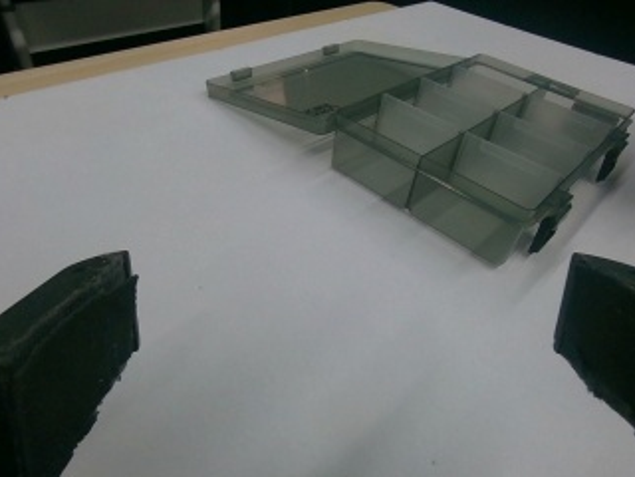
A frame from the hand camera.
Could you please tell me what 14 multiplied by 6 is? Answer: 14 multiplied by 6 is 84.
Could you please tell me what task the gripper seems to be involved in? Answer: Possibly handling an open organizer box
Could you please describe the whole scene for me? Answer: A translucent greyish-green plastic box with divided compartments sits open on a white surface. Two dark gripper fingers reach in from the left and right edges of the view. Behind the white surface there is a light wood-coloured edge and a dark background.
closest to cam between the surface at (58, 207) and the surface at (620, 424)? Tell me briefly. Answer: It looks like the surface at (620, 424) is nearer.
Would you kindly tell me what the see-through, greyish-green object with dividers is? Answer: It is a plastic compartment box with its lid open.
